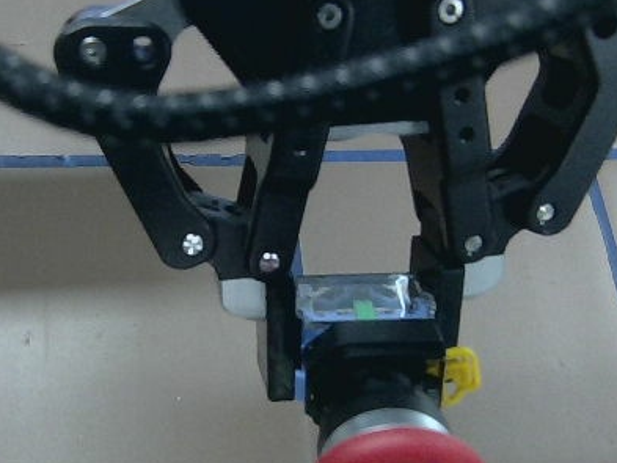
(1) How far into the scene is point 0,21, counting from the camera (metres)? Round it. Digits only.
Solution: 0.55
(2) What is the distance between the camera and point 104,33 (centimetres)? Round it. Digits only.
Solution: 15
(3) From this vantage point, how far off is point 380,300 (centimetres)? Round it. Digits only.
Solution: 19
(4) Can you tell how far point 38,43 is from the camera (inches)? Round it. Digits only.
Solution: 22
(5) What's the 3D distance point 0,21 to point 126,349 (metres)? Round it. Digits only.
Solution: 0.28
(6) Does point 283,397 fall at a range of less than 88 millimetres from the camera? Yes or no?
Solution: No
